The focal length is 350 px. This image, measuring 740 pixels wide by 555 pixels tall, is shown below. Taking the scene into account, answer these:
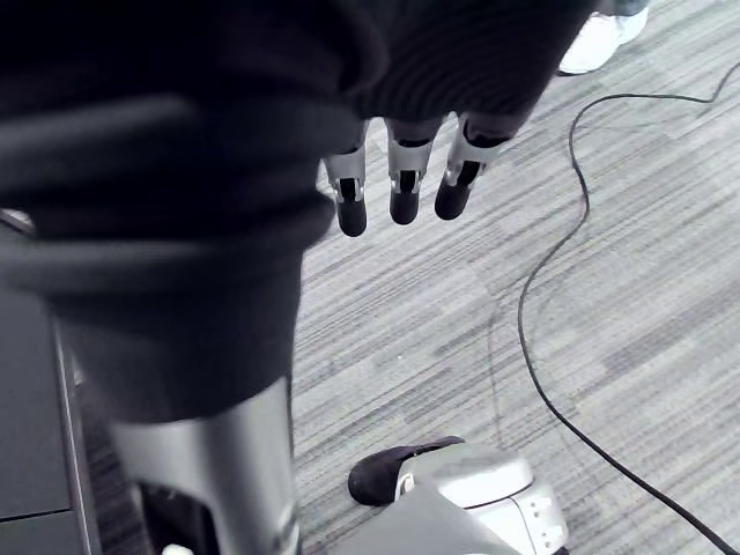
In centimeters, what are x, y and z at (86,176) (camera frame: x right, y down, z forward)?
(-3.2, -1.3, 4.0)

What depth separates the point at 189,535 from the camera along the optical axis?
0.08 m

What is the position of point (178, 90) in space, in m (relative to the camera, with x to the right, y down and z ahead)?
(-0.020, -0.022, 0.039)

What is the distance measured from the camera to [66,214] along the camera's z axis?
4.1cm

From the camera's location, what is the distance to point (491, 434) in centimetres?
54.8

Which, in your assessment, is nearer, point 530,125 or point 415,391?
point 415,391

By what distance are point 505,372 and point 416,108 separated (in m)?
0.59

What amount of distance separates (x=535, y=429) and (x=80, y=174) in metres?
0.63

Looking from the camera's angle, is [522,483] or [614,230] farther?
[614,230]

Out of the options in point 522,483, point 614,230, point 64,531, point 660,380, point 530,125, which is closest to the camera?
point 522,483

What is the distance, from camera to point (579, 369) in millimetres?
555

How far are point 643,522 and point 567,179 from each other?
0.57m

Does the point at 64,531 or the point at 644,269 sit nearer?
the point at 64,531

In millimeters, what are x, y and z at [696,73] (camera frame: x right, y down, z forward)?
(698, -449, 703)

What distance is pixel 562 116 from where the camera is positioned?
0.73 metres

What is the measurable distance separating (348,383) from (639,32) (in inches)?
39.46

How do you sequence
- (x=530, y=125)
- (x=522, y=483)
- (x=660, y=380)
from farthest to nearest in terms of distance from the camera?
(x=530, y=125) → (x=660, y=380) → (x=522, y=483)

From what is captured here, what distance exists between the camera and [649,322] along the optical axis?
0.56m

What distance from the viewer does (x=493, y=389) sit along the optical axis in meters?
0.57

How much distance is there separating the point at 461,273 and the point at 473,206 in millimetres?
150

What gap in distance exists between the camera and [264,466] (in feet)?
0.27

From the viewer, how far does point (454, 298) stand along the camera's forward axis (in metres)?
0.64

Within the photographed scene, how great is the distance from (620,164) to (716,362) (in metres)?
0.38
